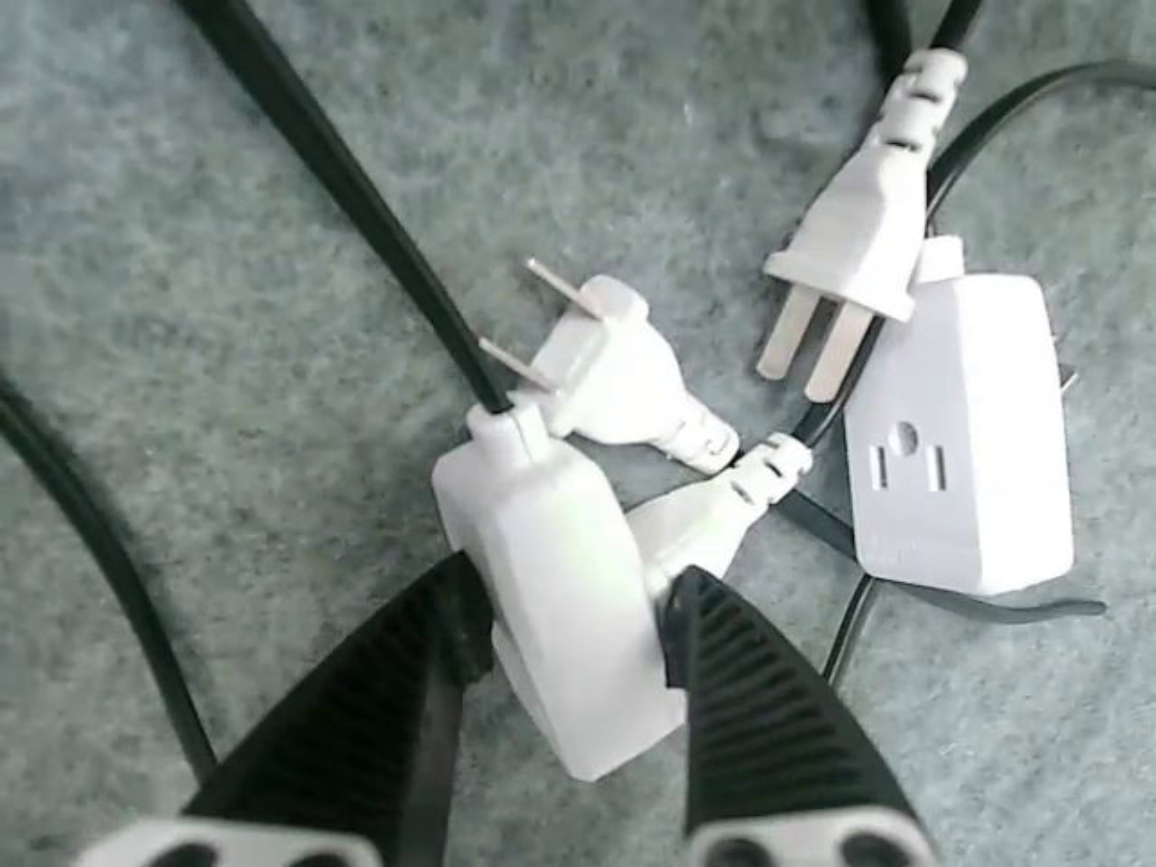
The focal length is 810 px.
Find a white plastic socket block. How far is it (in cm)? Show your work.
Pixel: (958, 450)
Edge pixels: (939, 239), (968, 592)
Size in the image = √((968 − 939)² + (592 − 239)²) = 354 px
True size ≈ 6.6 cm
Depth = focal length × true size ÷ size in the image = 810 × 6.6 ÷ 354 = 15.1 cm
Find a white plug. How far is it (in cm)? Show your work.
Pixel: (604, 378)
Edge pixels: (548, 424), (661, 337)
Size in the image = √((661 − 548)² + (424 − 337)²) = 143 px
True size ≈ 2.4 cm
Depth = focal length × true size ÷ size in the image = 810 × 2.4 ÷ 143 = 13.6 cm
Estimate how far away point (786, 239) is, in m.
0.15
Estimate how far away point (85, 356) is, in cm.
11.6
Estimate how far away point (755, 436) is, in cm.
16.1
